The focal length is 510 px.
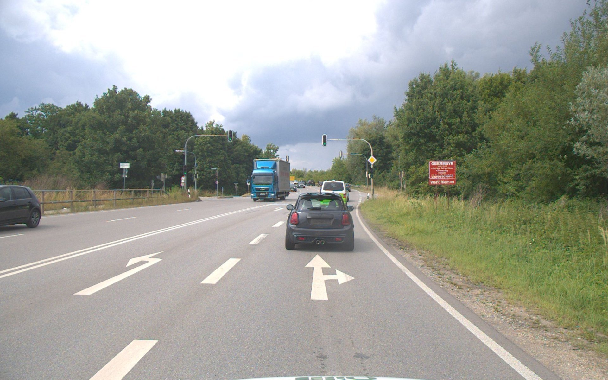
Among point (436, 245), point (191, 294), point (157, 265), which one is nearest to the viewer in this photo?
point (191, 294)

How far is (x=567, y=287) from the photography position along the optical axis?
740 centimetres

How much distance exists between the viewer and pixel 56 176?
39326 millimetres

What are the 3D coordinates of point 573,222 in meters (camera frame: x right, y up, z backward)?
(6.29, -0.80, -12.17)

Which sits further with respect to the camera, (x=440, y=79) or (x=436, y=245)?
(x=440, y=79)

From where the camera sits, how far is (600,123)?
49.2 feet

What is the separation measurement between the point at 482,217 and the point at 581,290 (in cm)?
825

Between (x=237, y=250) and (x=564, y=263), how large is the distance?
7.16 m

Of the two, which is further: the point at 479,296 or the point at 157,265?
the point at 157,265

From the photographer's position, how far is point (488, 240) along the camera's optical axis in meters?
12.8

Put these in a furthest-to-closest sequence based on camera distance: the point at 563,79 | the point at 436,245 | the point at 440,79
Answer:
1. the point at 440,79
2. the point at 563,79
3. the point at 436,245

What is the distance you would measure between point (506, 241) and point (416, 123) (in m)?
30.0

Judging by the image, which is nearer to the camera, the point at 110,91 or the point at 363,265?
the point at 363,265

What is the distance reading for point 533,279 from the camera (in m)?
8.41

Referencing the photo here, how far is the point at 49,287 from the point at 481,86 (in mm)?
42383

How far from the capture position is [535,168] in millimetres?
18731

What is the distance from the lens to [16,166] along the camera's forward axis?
39322 millimetres

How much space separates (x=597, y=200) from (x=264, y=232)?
424 inches

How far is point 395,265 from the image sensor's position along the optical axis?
34.0 ft

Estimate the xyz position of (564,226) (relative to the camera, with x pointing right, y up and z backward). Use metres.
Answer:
(5.65, -0.84, -11.31)

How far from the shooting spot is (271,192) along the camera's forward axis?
49.5m

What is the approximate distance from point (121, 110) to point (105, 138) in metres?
3.33

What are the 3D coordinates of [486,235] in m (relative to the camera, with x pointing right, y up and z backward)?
(4.76, -1.25, -13.74)
